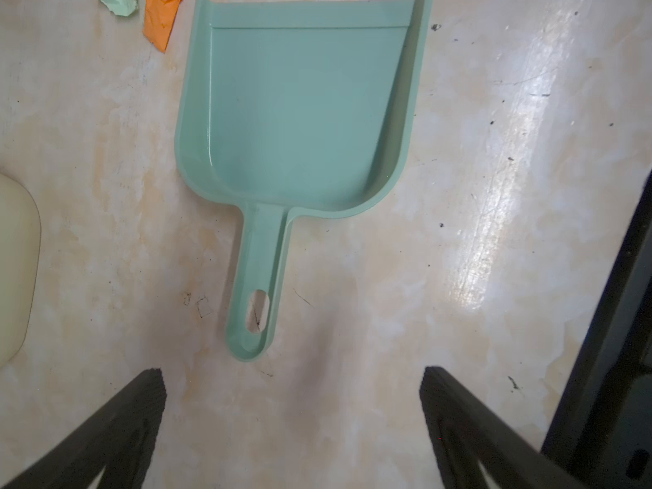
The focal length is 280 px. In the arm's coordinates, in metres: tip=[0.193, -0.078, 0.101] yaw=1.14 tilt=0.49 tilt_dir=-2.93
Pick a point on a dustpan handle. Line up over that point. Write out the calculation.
Dustpan handle: pixel (267, 222)
Where the gripper would land: (330, 297)
Gap right in the image ≈ -0.034 m
Gap up in the image ≈ 0.047 m
Image right, in the arm's axes = (cos(yaw), sin(yaw)) = (cos(1.14), sin(1.14)) = (0.418, 0.909)
Image up, in the arm's axes = (-sin(yaw), cos(yaw)) = (-0.909, 0.418)
Move = gap right × image right + gap up × image up = -0.034 × (0.418, 0.909) + 0.047 × (-0.909, 0.418) = (-0.057, -0.011) m
Target = tip + move = (0.193, -0.078) + (-0.057, -0.011) = (0.136, -0.089) m
Distance to move = √((-0.057)² + (-0.011)²) = 0.058 m
Lined up already (within 0.02 m)? 0.058 ≥ 0.02, so no
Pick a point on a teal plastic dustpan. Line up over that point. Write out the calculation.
Teal plastic dustpan: pixel (297, 104)
Where the gripper would land: (330, 297)
Gap right in the image ≈ -0.023 m
Gap up in the image ≈ 0.118 m
Image right, in the arm's axes = (cos(yaw), sin(yaw)) = (cos(1.14), sin(1.14)) = (0.418, 0.909)
Image up, in the arm's axes = (-sin(yaw), cos(yaw)) = (-0.909, 0.418)
Move = gap right × image right + gap up × image up = -0.023 × (0.418, 0.909) + 0.118 × (-0.909, 0.418) = (-0.117, 0.028) m
Target = tip + move = (0.193, -0.078) + (-0.117, 0.028) = (0.076, -0.050) m
Distance to move = √((-0.117)² + 0.028²) = 0.120 m
Lined up already (within 0.02 m)? 0.120 ≥ 0.02, so no
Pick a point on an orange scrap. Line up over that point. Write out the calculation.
Orange scrap: pixel (158, 16)
Where the gripper would land: (330, 297)
Gap right in the image ≈ -0.122 m
Gap up in the image ≈ 0.183 m
Image right, in the arm's axes = (cos(yaw), sin(yaw)) = (cos(1.14), sin(1.14)) = (0.418, 0.909)
Image up, in the arm's axes = (-sin(yaw), cos(yaw)) = (-0.909, 0.418)
Move = gap right × image right + gap up × image up = -0.122 × (0.418, 0.909) + 0.183 × (-0.909, 0.418) = (-0.217, -0.034) m
Target = tip + move = (0.193, -0.078) + (-0.217, -0.034) = (-0.024, -0.112) m
Distance to move = √((-0.217)² + (-0.034)²) = 0.220 m
Lined up already (within 0.02 m)? 0.220 ≥ 0.02, so no
